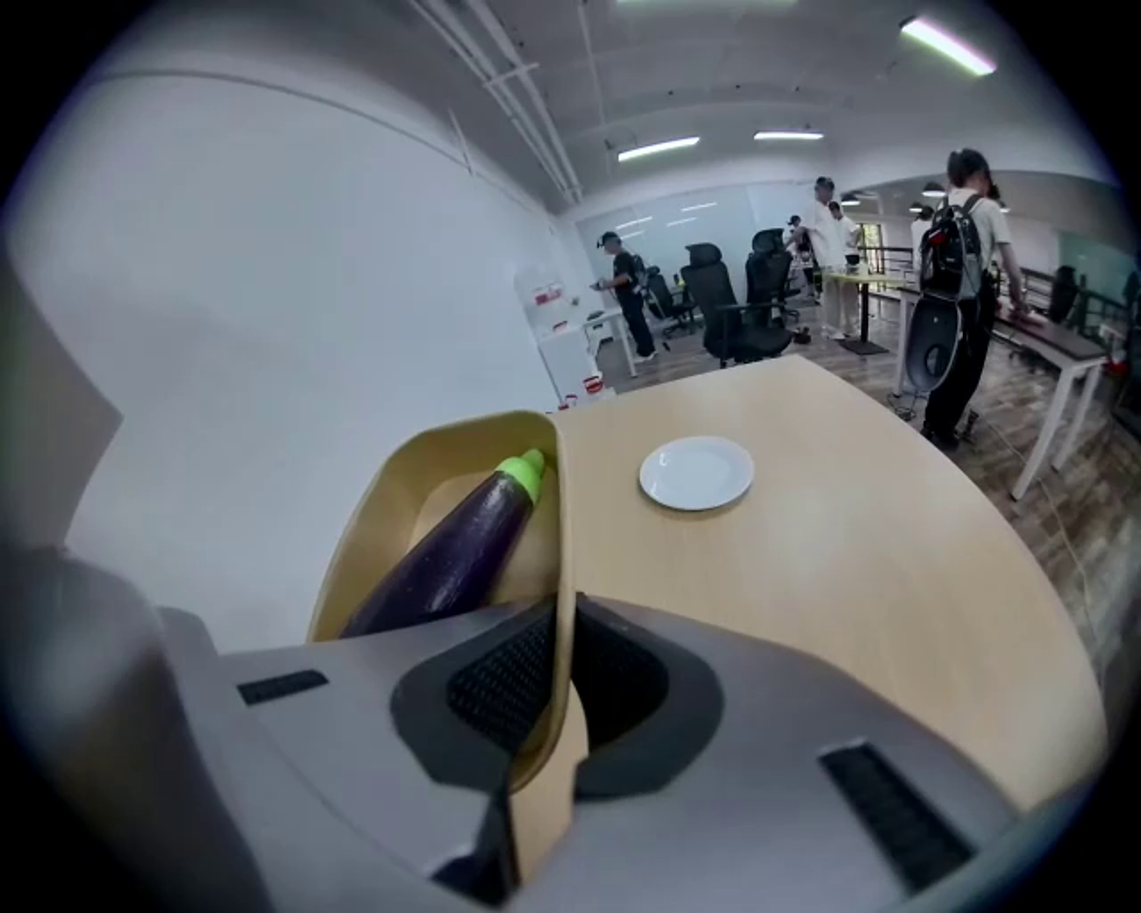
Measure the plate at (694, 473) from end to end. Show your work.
Real span ≈ 15.2 cm
Opposite edges: (639, 473), (755, 473)
Span in the image = 755 - 639 = 116 px
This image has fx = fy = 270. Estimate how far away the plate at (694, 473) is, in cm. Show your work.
Depth = focal length × real span / span in the image = 270 × 15.2 / 116 = 35.4 cm
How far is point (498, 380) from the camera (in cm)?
115.0
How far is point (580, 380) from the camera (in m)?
1.789
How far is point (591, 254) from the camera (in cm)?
370.4
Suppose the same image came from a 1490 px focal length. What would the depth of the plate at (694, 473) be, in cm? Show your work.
Depth = focal length × real span / span in the image = 1490 × 15.2 / 116 = 195.2 cm
